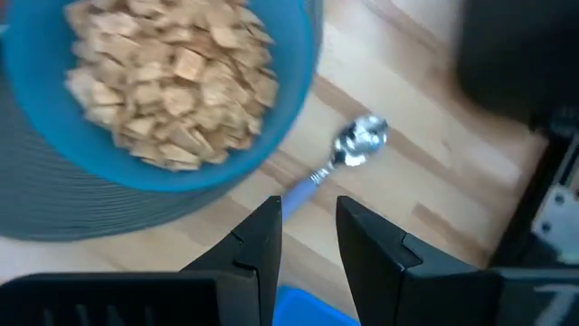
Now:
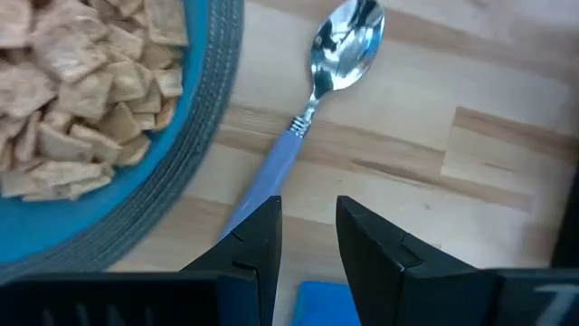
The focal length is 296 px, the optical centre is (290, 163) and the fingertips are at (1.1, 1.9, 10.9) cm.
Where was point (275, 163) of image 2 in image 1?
[293, 195]
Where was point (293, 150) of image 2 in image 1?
[308, 192]
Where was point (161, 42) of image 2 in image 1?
[259, 101]
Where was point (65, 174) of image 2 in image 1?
[176, 154]
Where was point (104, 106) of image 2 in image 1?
[216, 125]
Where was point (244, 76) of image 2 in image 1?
[293, 136]
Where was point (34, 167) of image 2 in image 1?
[160, 144]
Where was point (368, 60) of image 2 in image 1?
[372, 154]
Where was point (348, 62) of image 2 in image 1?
[359, 151]
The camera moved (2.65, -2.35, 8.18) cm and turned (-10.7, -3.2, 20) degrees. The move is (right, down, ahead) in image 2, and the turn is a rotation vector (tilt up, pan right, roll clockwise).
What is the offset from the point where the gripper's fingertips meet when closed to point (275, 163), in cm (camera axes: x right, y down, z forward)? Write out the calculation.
Match in image 1: (293, 195)
Lens distortion: small
With the camera's turn undone = (293, 195) rotated by (10.7, 3.2, -20) degrees = (310, 135)
Parallax in x = 310 - 275 = 35 px
Pixels from centre = 310 - 290 = 20 px
Depth = (focal length · move right - pixels from centre · move ahead) / parallax = (296 · 2.65 - 20 · 8.18) / 35 = (784.4 - 163.6) / 35 = 620.8 / 35 = 17.7 cm
Right of the camera = (x - centre x) · depth / focal length = (275 - 290) · 17.7 / 296 = -0.9 cm
Down from the camera = (y - centre y) · depth / focal length = (163 - 163) · 17.7 / 296 = 0.0 cm
Offset = (right, down, depth) - fingertips = (-0.9, 0.0, 17.7) - (1.1, 1.9, 10.9) = (-2.0, -1.9, 6.8) cm
Between the fingers? no
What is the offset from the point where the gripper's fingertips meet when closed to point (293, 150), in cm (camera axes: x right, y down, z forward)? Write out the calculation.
Match in image 1: (308, 192)
Lens distortion: small
With the camera's turn undone = (308, 192) rotated by (10.7, 3.2, -20) degrees = (324, 127)
Parallax in x = 324 - 293 = 31 px
Pixels from centre = 324 - 290 = 34 px
Depth = (focal length · move right - pixels from centre · move ahead) / parallax = (296 · 2.65 - 34 · 8.18) / 31 = (784.4 - 278.12) / 31 = 506.28 / 31 = 16.3 cm
Right of the camera = (x - centre x) · depth / focal length = (293 - 290) · 16.3 / 296 = 0.2 cm
Down from the camera = (y - centre y) · depth / focal length = (150 - 163) · 16.3 / 296 = -0.7 cm
Offset = (right, down, depth) - fingertips = (0.2, -0.7, 16.3) - (1.1, 1.9, 10.9) = (-0.9, -2.6, 5.4) cm
Between the fingers? no
